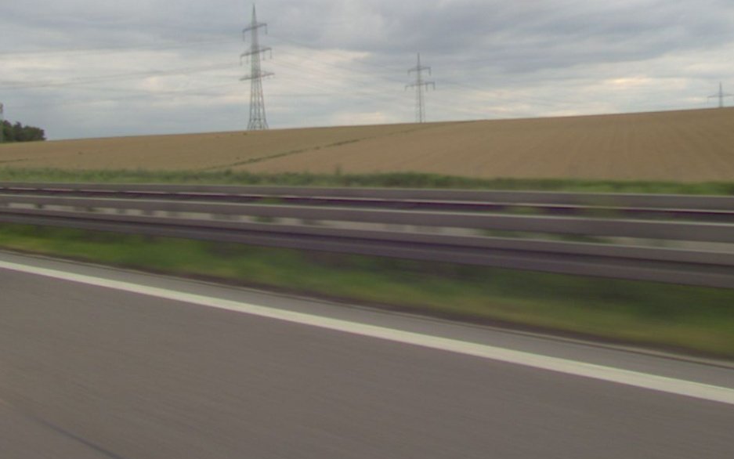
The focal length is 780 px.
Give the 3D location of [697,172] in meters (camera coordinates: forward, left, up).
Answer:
(45.81, -19.67, 3.28)

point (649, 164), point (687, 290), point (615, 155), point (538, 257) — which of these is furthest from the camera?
point (615, 155)

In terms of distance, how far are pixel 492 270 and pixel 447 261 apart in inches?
22.7

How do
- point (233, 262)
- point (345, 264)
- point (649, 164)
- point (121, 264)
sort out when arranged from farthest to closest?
point (649, 164) → point (121, 264) → point (233, 262) → point (345, 264)

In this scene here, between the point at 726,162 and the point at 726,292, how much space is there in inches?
1888

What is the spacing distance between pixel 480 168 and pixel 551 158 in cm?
760

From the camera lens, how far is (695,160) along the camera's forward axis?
176 ft

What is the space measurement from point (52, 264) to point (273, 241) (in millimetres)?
4430

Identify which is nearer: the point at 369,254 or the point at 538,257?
the point at 538,257

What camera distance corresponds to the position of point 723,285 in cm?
668

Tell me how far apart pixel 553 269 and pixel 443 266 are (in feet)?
6.60

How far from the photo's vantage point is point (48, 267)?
1211 cm

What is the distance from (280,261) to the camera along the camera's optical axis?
34.8ft

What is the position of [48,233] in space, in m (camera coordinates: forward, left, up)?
(15.61, 6.24, -0.05)

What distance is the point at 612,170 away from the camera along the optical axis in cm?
5183

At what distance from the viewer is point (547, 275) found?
8.39 metres

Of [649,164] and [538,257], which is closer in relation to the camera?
[538,257]

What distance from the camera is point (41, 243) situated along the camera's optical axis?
1462 cm

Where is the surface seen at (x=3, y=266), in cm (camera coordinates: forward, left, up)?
(1234, 560, -53)

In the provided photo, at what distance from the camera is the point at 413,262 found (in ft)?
31.9

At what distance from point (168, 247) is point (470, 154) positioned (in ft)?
221

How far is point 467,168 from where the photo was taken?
62.4 metres

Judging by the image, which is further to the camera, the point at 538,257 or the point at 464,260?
the point at 464,260
